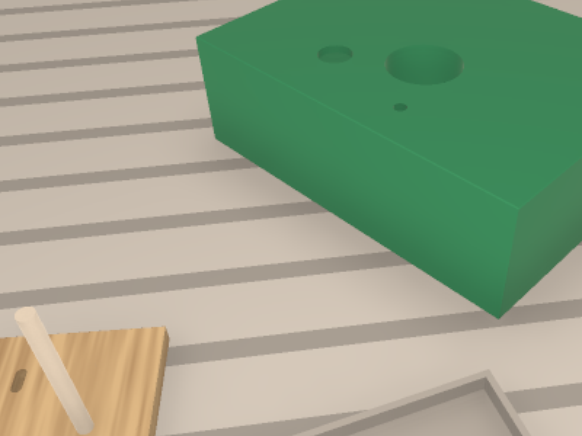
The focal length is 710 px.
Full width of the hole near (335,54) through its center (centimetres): 1.8
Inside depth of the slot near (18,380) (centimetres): 0.6
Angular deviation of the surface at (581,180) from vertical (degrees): 0
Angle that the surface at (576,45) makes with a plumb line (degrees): 90
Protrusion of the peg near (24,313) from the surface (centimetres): 6.5
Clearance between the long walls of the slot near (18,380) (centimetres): 0.4
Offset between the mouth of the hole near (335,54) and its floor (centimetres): 0.4
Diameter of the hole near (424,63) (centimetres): 3.9
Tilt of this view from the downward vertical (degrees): 49
